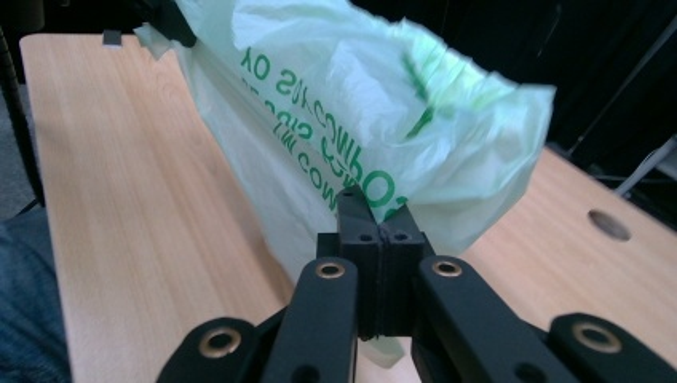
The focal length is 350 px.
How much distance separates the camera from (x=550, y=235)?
372mm

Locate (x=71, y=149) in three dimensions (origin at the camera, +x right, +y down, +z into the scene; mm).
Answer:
(-233, -37, 301)

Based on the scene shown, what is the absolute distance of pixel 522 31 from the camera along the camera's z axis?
4.687 ft

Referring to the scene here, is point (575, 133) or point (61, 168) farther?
point (575, 133)

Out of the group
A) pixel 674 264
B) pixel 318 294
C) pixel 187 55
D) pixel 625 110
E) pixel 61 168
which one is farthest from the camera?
pixel 625 110

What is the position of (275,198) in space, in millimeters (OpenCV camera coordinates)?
(-32, 4, 177)

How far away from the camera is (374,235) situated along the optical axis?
0.083 m

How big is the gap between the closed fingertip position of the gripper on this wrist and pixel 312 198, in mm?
51

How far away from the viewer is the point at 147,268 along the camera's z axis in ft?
0.779

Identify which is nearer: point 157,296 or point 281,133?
point 281,133

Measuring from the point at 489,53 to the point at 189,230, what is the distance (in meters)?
1.602

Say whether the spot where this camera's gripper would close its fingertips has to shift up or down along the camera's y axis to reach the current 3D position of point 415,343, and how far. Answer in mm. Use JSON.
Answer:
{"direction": "down", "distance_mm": 27}

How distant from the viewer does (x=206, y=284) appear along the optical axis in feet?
0.785

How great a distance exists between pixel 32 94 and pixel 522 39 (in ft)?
5.355

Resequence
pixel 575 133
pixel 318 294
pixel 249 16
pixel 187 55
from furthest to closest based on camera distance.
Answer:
pixel 575 133
pixel 187 55
pixel 249 16
pixel 318 294

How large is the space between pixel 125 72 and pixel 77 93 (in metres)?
0.065

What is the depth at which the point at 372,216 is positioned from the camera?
0.309 feet

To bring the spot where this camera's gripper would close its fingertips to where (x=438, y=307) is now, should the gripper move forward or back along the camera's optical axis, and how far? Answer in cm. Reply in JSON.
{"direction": "back", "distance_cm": 5.1}

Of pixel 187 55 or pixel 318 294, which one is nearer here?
pixel 318 294

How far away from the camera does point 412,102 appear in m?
0.117

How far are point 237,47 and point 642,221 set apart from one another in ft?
1.741

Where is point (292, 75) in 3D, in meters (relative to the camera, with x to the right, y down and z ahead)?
(-0.017, -0.045, 0.134)

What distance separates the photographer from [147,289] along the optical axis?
0.745 feet

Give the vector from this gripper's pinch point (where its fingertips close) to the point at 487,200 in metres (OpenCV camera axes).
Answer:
(0.050, -0.003, 0.023)

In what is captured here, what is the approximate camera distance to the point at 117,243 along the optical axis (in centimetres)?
24.6

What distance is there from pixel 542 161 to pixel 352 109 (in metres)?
0.476

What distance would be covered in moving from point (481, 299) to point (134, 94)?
424 millimetres
